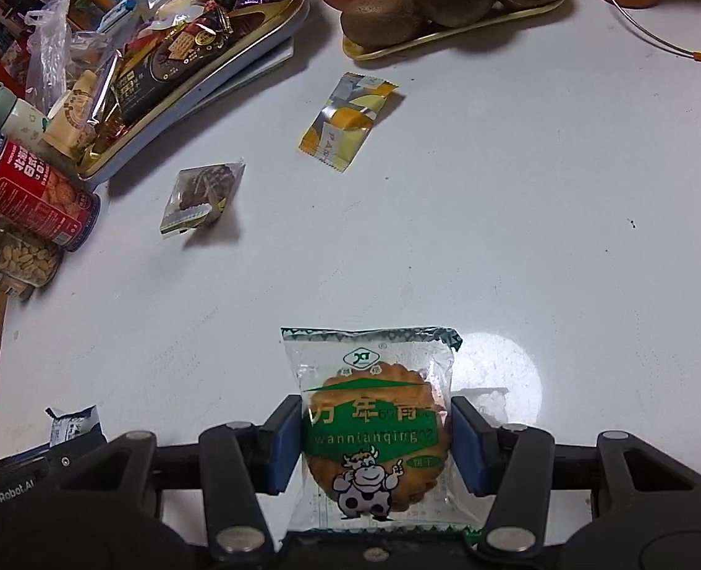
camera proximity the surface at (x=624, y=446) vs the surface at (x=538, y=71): The surface at (x=624, y=446).
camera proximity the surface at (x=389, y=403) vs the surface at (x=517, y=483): The surface at (x=517, y=483).
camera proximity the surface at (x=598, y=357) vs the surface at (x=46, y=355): The surface at (x=598, y=357).
